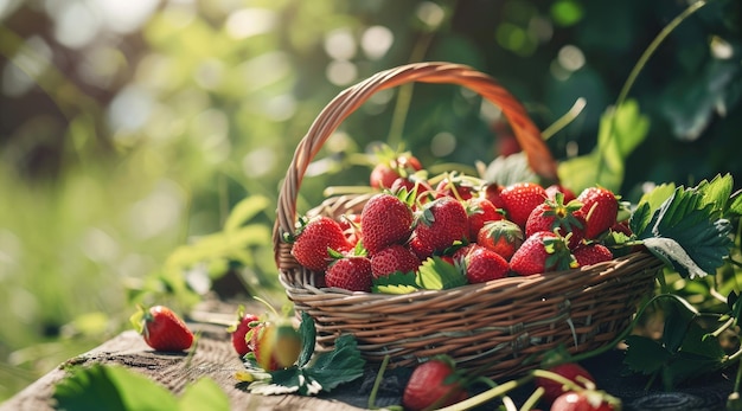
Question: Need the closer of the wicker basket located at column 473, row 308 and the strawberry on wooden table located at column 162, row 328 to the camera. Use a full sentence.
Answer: Comparing the wicker basket located at column 473, row 308 and the strawberry on wooden table located at column 162, row 328, the smaller distance from the camera belongs to the wicker basket.

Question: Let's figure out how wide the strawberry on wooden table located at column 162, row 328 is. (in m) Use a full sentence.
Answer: The real width of the strawberry on wooden table located at column 162, row 328 is roughly 0.028 meters.

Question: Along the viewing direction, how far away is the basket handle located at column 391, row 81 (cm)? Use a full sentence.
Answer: The camera sees the basket handle located at column 391, row 81 at a depth of 76.1 centimeters.

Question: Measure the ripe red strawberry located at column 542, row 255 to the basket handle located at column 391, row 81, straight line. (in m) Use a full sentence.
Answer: distance from the ripe red strawberry located at column 542, row 255 to the basket handle located at column 391, row 81 is roughly 0.162 meters

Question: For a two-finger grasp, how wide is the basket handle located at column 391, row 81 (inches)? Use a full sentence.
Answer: Side to side, the width of the basket handle located at column 391, row 81 is about 6.0 inches.

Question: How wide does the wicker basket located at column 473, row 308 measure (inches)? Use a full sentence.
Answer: The wicker basket located at column 473, row 308 is roughly 8.5 inches across.

